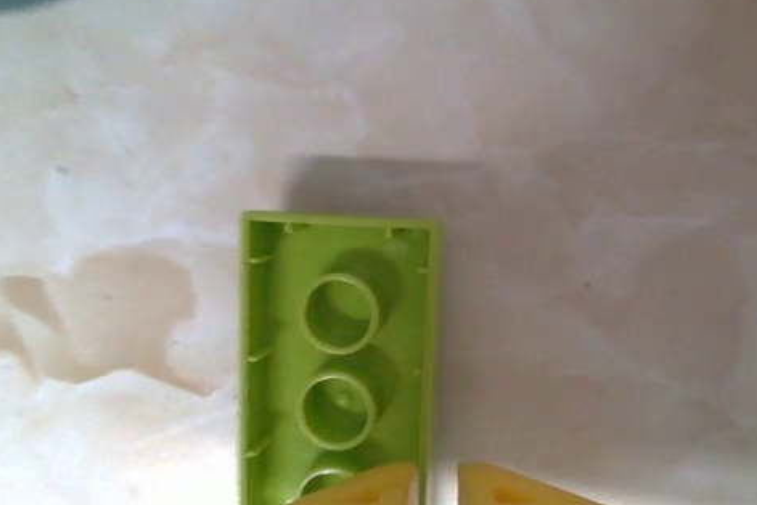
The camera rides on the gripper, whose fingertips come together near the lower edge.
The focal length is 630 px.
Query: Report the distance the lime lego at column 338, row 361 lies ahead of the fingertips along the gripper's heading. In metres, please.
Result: 0.022 m
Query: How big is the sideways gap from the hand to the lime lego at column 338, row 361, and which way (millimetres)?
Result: left: 17 mm
